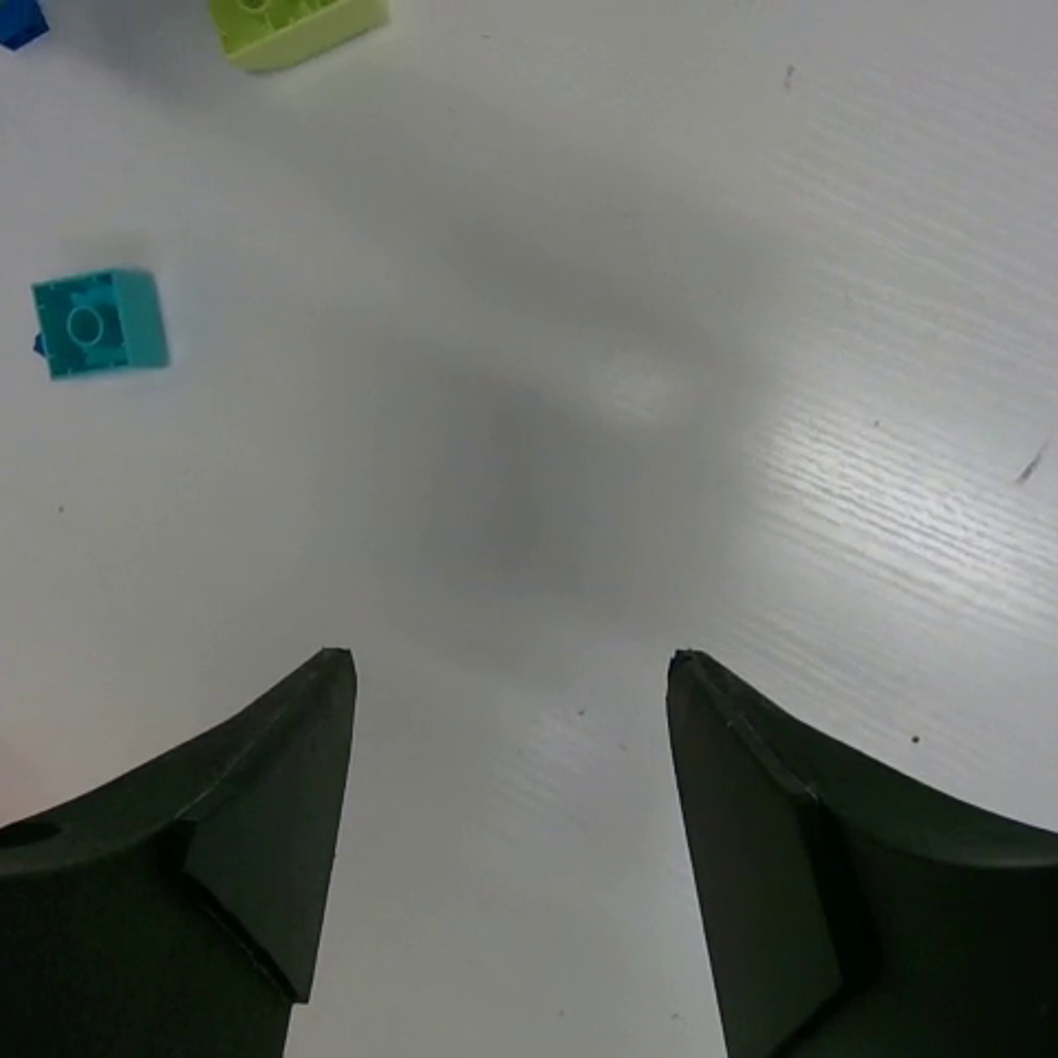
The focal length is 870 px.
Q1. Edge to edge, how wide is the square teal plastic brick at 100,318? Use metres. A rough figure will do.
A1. Approximately 0.04 metres.

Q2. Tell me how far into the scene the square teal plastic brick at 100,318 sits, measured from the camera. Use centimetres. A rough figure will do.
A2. 28 centimetres or so.

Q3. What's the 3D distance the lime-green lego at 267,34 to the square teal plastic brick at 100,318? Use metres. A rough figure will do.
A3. Around 0.10 metres, point to point.

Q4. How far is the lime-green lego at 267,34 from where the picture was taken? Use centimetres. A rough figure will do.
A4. The depth is 25 centimetres.

